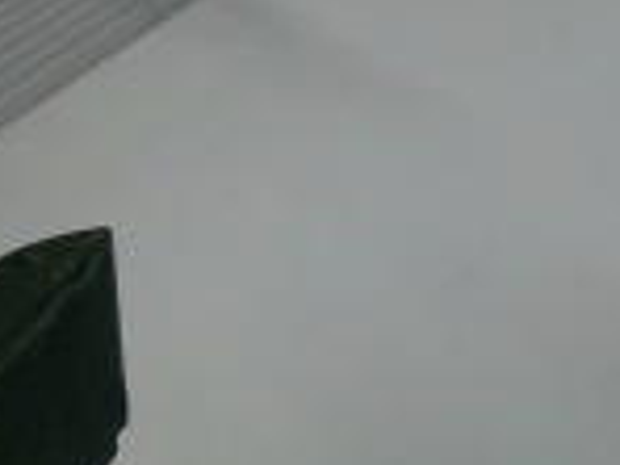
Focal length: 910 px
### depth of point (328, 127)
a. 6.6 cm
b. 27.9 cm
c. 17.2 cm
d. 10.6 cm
b

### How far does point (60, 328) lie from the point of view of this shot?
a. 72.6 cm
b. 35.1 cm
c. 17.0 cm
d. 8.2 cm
d

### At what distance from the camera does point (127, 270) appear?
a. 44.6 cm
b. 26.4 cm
b

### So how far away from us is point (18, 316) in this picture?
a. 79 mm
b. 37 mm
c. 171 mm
a

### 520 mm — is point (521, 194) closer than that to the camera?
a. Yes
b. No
a

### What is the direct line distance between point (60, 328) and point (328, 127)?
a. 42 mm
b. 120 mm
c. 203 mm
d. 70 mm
c

